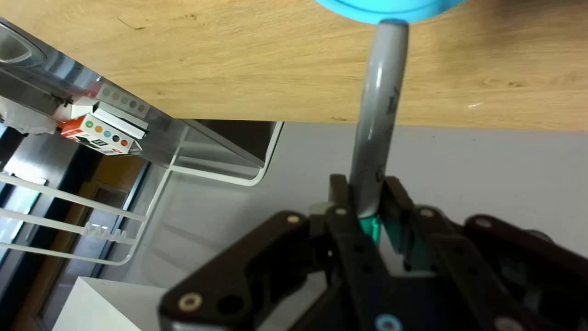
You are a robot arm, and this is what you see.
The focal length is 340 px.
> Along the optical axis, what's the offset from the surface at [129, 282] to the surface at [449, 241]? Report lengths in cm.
-122.4 centimetres.
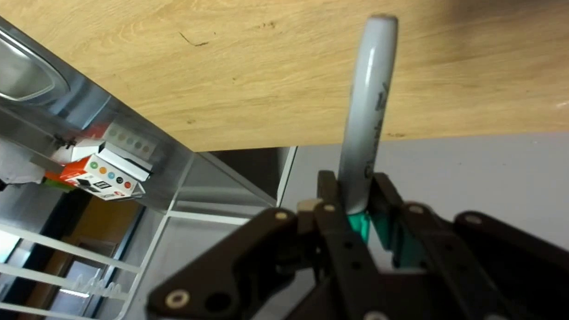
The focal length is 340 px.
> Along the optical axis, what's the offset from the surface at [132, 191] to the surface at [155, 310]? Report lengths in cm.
-101.9 centimetres.
